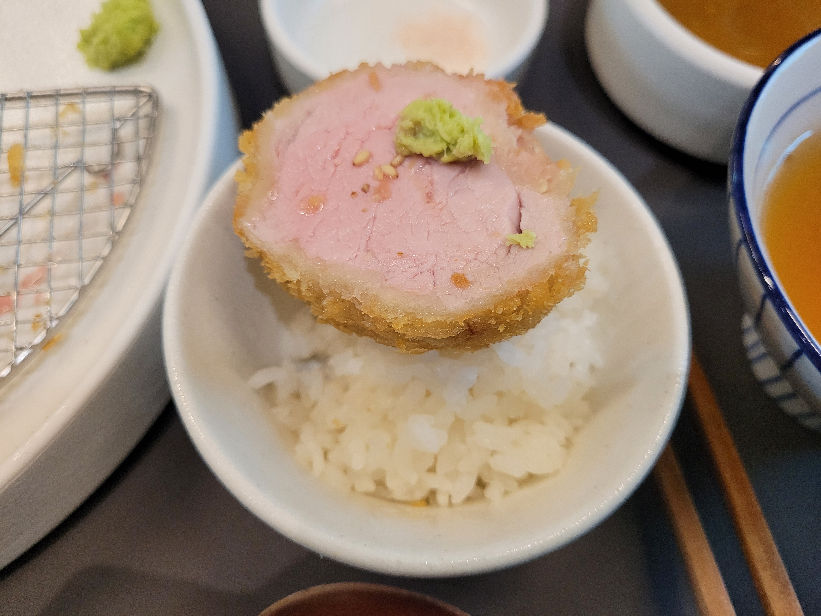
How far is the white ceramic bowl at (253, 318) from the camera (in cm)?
15.2
